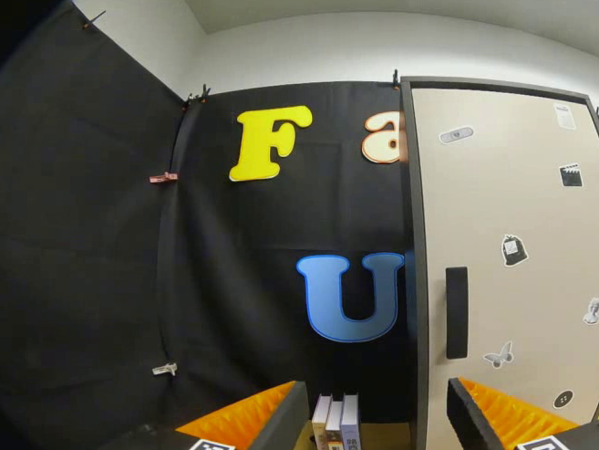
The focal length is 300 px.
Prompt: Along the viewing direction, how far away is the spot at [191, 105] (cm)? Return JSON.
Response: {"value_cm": 107.5}

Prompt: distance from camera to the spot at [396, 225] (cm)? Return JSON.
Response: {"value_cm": 83.0}

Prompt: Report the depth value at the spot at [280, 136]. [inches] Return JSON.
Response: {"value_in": 38.2}

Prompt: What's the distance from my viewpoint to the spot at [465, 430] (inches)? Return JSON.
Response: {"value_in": 3.2}

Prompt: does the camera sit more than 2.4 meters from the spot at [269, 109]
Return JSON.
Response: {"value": false}

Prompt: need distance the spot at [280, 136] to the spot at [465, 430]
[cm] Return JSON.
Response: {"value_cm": 100.7}

